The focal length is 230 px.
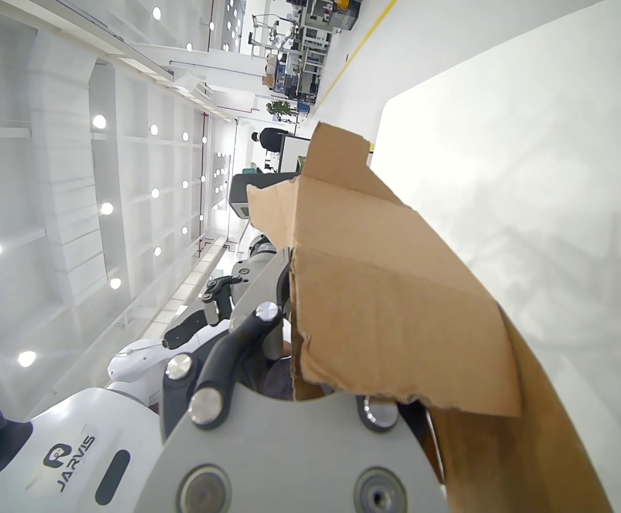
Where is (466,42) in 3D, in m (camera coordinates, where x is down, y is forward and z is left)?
(-1.011, 1.071, -0.845)

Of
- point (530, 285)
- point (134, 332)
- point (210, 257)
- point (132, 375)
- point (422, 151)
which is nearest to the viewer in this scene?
point (530, 285)

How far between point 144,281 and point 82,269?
62.62 inches

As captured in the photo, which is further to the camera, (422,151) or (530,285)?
(422,151)

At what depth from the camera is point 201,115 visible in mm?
6848

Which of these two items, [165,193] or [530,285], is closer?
[530,285]

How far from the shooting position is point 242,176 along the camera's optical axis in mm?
201

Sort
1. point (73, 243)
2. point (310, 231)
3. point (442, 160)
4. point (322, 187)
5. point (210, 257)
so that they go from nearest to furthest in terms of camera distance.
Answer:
point (310, 231) < point (322, 187) < point (442, 160) < point (73, 243) < point (210, 257)

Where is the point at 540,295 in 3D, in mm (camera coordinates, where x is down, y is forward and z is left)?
(52, 200, -229)

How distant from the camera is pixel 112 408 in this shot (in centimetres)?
34.9

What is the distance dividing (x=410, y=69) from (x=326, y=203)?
2057 mm

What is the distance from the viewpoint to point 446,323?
0.257ft

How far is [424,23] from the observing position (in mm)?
1456

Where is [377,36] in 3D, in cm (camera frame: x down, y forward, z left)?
(-206.5, 221.9, -76.6)

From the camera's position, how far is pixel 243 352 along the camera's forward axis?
7.0 cm

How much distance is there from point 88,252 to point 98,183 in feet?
4.355

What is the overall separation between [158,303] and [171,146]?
3.996m

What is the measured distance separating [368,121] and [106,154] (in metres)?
4.725

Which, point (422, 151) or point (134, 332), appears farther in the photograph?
point (134, 332)

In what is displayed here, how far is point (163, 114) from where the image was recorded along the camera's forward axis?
532.6 centimetres

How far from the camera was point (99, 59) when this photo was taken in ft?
11.707

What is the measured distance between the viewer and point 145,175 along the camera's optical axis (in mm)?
5084

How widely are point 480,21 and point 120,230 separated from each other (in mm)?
5837
